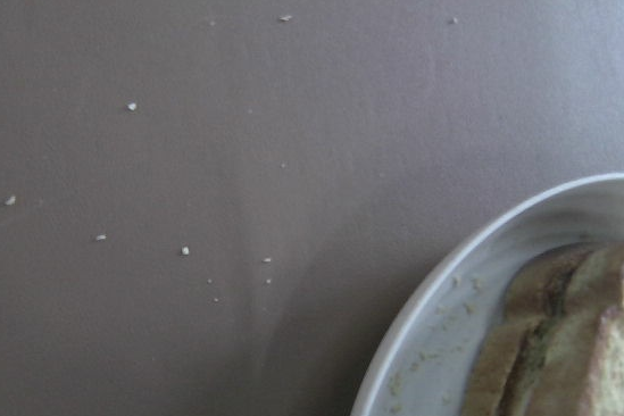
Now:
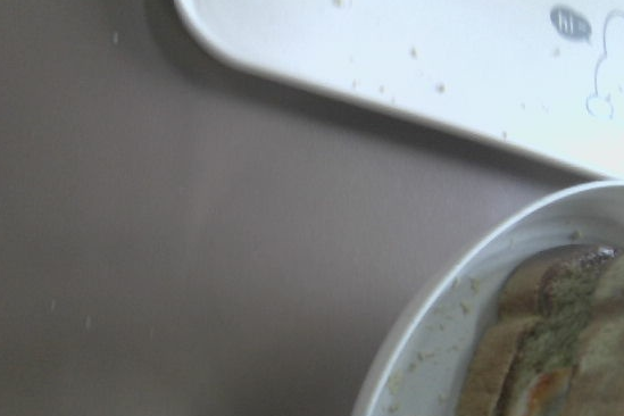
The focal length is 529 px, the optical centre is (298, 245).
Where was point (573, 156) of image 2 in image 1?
out of view
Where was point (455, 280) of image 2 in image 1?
moved
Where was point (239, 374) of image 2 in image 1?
out of view
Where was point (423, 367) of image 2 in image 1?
moved
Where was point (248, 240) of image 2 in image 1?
out of view
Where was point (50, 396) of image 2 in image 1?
out of view
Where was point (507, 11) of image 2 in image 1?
out of view
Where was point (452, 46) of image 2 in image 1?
out of view
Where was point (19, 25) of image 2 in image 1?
out of view
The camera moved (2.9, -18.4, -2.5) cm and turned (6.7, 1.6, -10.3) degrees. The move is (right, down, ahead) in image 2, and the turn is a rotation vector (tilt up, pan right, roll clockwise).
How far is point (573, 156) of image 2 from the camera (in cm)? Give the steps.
Same point in image 1: out of view, so can't triangulate
Estimated depth ≈ 26.8 cm
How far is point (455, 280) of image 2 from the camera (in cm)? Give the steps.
Same point in image 1: it moved, so can't triangulate
Estimated depth ≈ 16.9 cm
